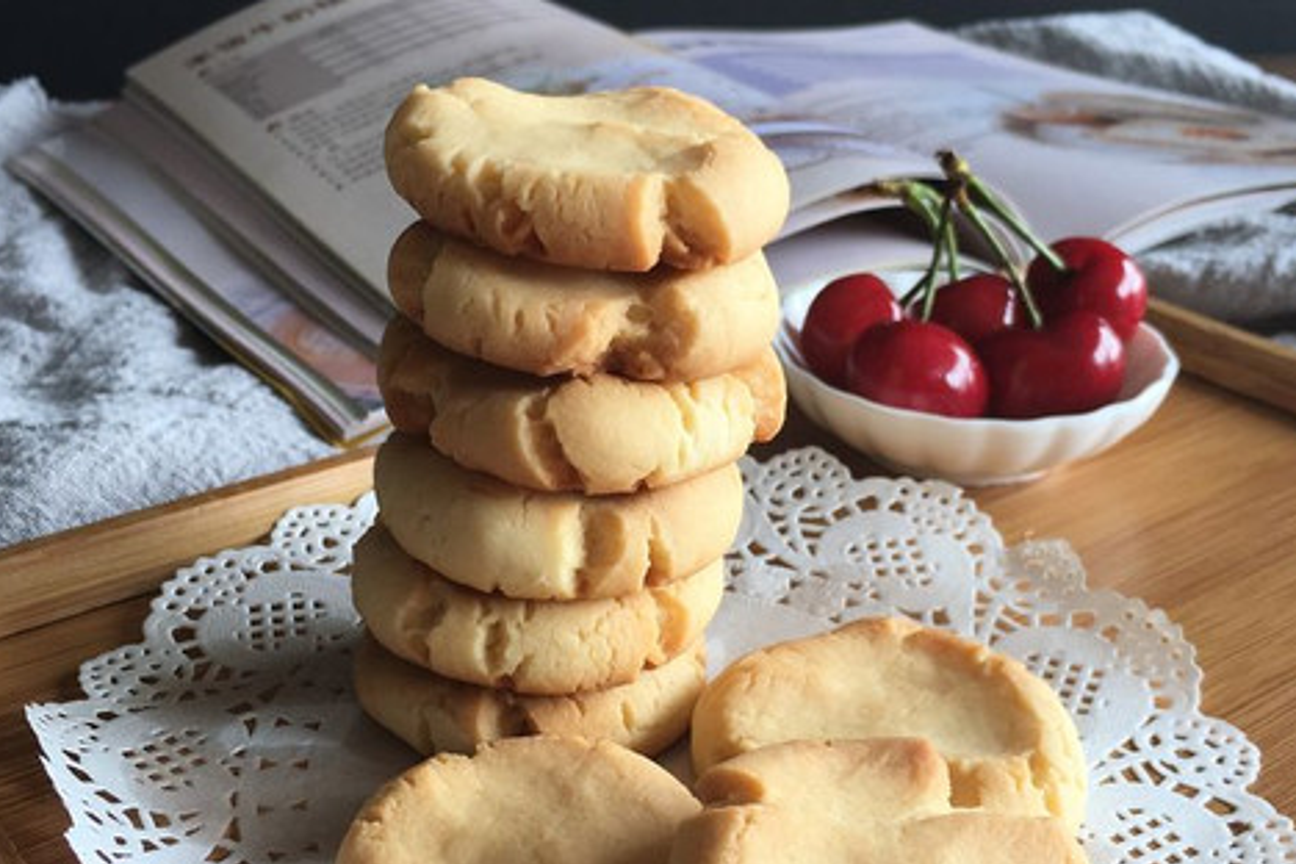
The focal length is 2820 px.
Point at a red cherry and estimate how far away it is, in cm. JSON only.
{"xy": [918, 369], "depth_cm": 53.8}
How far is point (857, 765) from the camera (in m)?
0.418
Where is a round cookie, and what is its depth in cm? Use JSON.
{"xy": [904, 702], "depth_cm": 44.8}
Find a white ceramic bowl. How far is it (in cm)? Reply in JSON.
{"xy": [973, 436], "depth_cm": 53.4}
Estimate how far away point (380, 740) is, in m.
0.465
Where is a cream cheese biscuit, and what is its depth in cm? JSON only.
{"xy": [577, 419], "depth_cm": 42.7}
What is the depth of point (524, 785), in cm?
42.3
